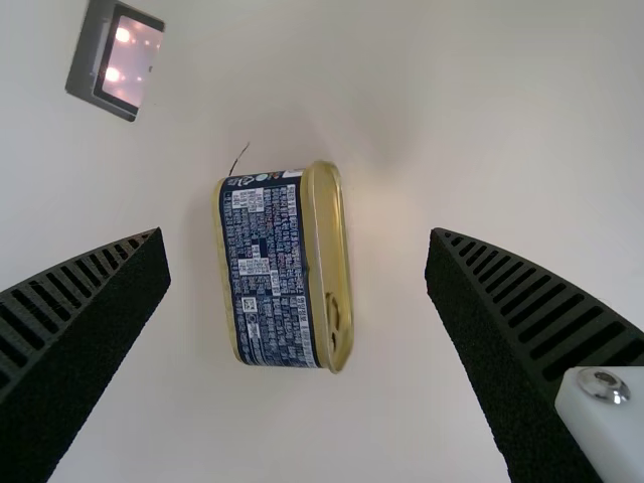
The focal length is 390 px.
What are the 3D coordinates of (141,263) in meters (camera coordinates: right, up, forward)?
(-0.054, -0.008, 0.116)

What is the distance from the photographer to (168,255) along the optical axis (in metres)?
0.244

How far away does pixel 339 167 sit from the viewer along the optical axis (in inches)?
8.72

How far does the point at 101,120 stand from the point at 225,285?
0.142 metres

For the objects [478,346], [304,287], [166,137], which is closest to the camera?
[478,346]

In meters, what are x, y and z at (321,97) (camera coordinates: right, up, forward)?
(0.000, 0.077, 0.218)

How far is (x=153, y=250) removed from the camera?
12.4cm

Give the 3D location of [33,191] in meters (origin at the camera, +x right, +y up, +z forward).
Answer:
(-0.188, 0.028, 0.253)

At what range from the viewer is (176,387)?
0.256m

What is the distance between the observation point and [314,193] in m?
0.171

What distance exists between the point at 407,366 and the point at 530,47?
0.184 meters

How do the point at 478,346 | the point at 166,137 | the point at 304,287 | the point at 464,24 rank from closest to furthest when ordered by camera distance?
1. the point at 478,346
2. the point at 304,287
3. the point at 464,24
4. the point at 166,137

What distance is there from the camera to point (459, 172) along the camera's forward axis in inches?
8.32

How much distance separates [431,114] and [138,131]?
0.566ft

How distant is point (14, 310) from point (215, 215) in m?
0.104

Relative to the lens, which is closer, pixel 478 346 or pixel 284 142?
pixel 478 346

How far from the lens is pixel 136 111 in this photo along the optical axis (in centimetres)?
23.6

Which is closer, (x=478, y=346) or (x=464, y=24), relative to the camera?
(x=478, y=346)

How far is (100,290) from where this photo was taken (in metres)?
0.095

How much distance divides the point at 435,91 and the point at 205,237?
0.512 ft

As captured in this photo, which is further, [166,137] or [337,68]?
[166,137]

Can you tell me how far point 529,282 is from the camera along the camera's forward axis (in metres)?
0.092

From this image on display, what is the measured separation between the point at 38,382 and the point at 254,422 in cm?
20.0
